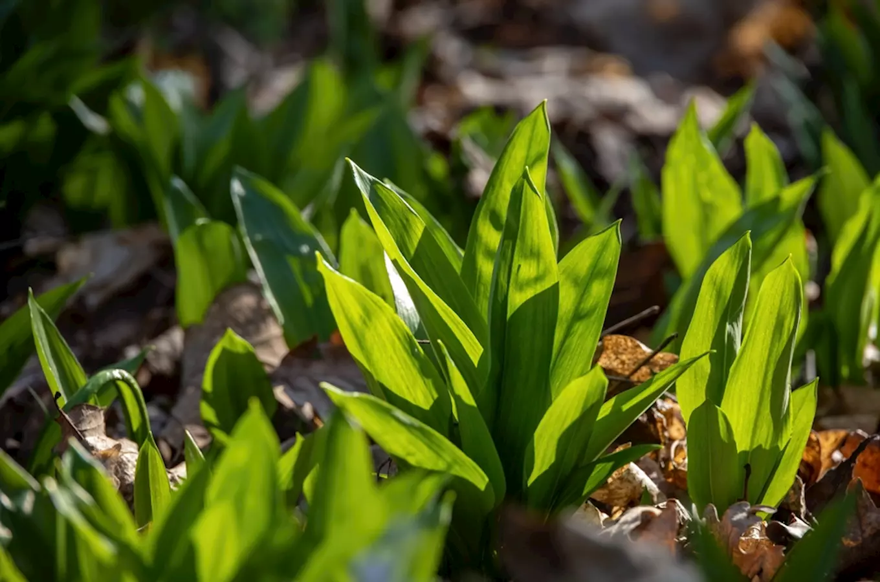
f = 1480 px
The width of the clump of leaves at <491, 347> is 5.2 in.
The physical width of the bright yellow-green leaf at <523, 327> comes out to 0.9 in.
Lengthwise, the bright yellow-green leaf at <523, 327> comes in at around 4.5 in.
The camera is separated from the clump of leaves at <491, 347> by 20.5 in.
